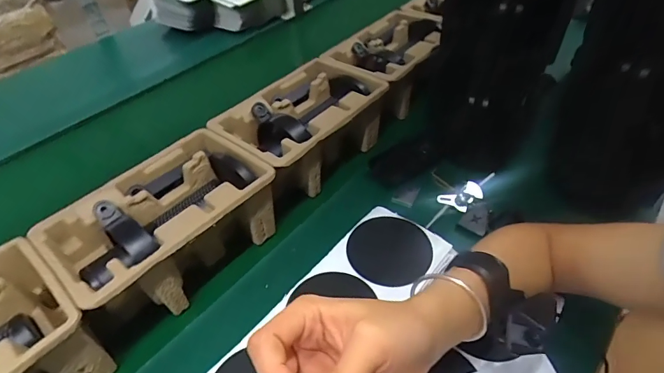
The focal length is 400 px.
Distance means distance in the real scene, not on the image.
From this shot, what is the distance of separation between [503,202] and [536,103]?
12.7 centimetres

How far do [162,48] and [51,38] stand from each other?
0.951 meters

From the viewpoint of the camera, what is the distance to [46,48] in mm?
1681

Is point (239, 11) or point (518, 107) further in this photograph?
point (239, 11)

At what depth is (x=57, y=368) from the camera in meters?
0.347

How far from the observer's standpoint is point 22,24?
5.272ft

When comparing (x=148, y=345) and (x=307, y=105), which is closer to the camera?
(x=148, y=345)

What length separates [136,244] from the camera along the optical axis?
15.70 inches

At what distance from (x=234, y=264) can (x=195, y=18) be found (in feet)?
2.294

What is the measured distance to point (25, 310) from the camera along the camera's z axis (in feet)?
1.259

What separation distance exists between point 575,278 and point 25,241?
20.72 inches

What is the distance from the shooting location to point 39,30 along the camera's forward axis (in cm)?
162.2

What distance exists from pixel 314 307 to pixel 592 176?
40.1 cm

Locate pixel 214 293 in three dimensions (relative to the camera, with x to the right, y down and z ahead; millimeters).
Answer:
(-139, 126, 467)

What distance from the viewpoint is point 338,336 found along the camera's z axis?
22.7 cm

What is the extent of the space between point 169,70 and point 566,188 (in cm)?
90.0

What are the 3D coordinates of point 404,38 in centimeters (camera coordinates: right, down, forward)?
(13.2, -27.1, 72.3)

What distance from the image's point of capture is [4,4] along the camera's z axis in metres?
1.561

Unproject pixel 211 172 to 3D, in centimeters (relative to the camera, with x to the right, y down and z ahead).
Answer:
(-15.1, -1.7, 49.8)

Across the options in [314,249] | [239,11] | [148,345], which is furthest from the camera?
[239,11]

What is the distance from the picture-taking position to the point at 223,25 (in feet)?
3.207

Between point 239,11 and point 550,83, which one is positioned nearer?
point 550,83

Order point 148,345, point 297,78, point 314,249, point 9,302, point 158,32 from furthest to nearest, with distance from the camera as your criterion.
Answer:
point 158,32 → point 297,78 → point 314,249 → point 148,345 → point 9,302
